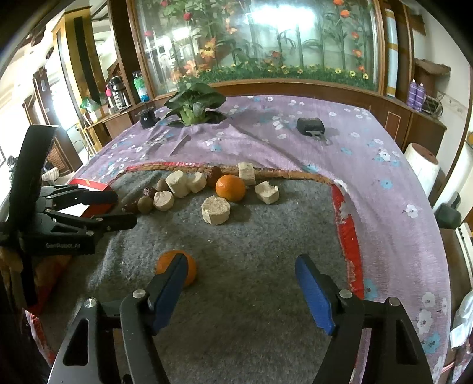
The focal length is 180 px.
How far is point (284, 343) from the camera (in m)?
0.106
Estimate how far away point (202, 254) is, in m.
0.171
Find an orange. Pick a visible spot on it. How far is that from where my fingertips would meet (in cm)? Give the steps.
Where the fingertips would meet: pixel (239, 260), depth ≈ 12.9 cm
Orange: pixel (230, 187), depth ≈ 19.3 cm
Forward = object depth − fingertip depth = 19.3 − 12.9 = 6.4 cm
Right of the fingertips ≈ -0.9 cm
Down from the fingertips ≈ -6.1 cm
Distance = √(forward² + right² + down²) = √(6.4² + (-0.9)² + (-6.1)²) = 8.9 cm
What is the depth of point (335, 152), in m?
0.265
